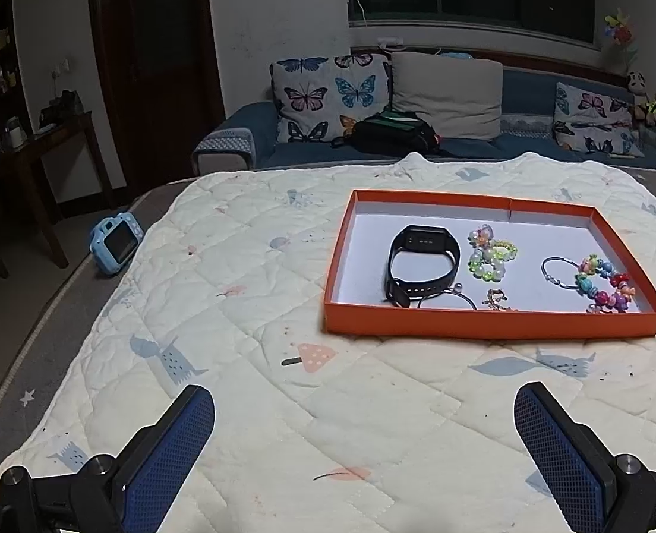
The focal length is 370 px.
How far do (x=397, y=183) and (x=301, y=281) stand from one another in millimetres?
229

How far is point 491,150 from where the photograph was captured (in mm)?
1561

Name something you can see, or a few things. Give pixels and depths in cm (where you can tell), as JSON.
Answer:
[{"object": "quilt", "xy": [302, 429], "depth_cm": 21.6}, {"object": "green bead bracelet", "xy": [490, 255]}, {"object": "black watch band", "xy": [421, 260]}, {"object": "multicoloured bead bracelet", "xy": [606, 284]}, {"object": "thin silver hoop", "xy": [561, 271]}, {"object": "wire ring", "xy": [448, 300]}]

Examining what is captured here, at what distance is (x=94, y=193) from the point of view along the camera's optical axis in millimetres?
2374

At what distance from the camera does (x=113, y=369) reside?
0.874 ft

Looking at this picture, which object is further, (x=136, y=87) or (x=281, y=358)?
(x=136, y=87)

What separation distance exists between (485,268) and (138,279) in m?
0.366

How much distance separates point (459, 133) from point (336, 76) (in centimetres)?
70.1

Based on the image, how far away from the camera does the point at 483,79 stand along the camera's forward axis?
1649mm

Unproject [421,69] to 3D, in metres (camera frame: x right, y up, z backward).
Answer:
(0.465, 1.038, -1.667)

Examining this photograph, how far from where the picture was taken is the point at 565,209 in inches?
14.39

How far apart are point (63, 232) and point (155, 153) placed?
0.982m

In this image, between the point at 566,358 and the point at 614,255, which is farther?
the point at 614,255

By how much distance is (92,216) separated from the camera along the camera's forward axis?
239.7 cm

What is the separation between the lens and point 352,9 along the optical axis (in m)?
1.991

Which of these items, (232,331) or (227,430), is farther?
(232,331)

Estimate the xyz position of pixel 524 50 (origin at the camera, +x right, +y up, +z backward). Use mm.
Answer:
(1430, 1660, -2102)

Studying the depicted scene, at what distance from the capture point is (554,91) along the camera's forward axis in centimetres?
168.3
